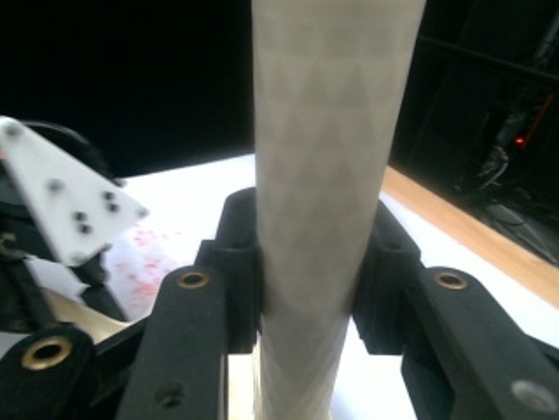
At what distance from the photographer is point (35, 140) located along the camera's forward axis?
0.155 m

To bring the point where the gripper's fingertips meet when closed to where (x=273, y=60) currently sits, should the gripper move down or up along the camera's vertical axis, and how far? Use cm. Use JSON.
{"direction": "up", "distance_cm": 2.9}

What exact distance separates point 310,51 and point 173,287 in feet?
0.152

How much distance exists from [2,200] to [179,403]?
6.72 inches

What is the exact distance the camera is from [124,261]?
13.47 inches

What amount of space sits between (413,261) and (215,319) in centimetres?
4.1

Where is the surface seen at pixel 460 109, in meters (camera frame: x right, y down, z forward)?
(0.621, -0.346, 1.317)

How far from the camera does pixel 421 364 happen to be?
7.2cm

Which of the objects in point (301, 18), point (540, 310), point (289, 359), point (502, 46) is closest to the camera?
point (301, 18)

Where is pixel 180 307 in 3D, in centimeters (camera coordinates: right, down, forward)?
(-1.7, 1.6, 6.4)

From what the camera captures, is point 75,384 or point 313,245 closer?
point 75,384

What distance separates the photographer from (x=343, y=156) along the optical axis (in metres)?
0.062

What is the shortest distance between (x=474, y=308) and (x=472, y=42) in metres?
1.375

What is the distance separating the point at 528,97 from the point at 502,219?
21.44 inches

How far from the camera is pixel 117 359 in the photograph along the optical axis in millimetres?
66

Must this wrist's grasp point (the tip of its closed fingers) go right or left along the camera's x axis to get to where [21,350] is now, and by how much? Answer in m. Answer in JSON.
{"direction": "left", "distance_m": 0.045}

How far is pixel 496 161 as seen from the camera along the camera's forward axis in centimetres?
167.9

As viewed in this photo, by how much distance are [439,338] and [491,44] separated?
145.8cm

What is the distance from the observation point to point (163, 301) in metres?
0.065

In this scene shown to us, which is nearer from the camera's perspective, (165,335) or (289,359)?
(165,335)

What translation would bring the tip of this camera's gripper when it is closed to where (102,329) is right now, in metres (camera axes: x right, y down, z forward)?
(-0.131, 0.078, 0.152)

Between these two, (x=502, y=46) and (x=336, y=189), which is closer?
(x=336, y=189)

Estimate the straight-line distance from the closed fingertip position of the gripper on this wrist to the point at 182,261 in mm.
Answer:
263

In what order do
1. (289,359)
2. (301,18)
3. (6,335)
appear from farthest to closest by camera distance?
(6,335)
(289,359)
(301,18)

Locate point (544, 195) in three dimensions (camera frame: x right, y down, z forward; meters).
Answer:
(1.151, -0.065, 1.671)

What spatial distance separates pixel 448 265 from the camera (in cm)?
39.8

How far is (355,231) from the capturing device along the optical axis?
73 millimetres
